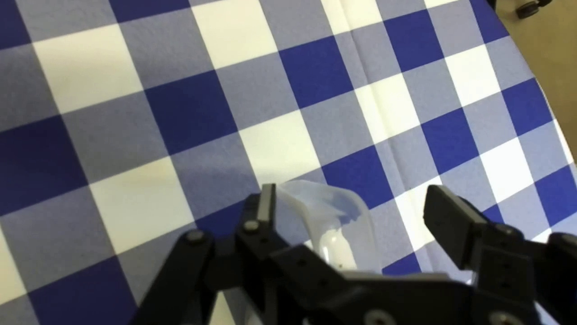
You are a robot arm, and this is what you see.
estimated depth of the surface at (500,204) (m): 0.267
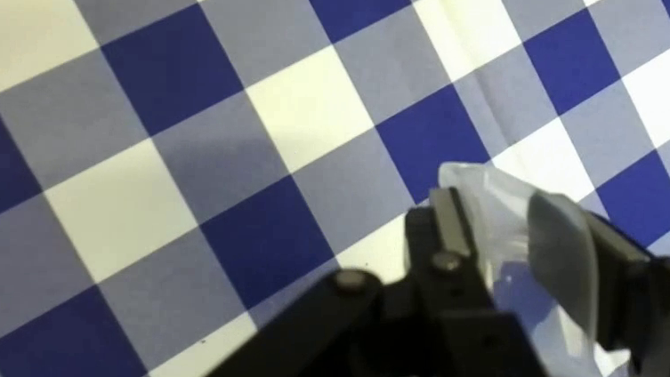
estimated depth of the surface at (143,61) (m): 0.275
